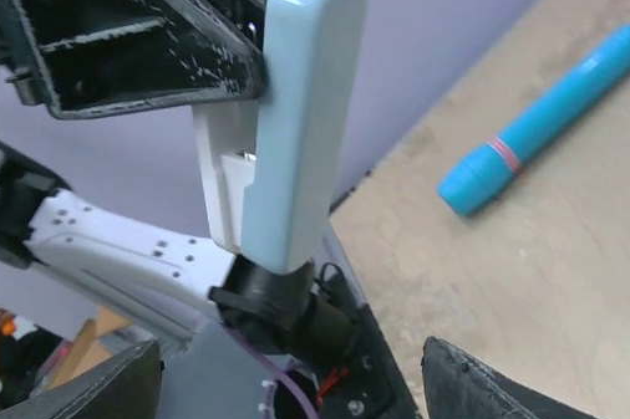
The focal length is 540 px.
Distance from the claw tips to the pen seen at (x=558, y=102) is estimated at 42.3 cm.
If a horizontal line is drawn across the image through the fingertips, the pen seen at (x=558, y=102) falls above it.
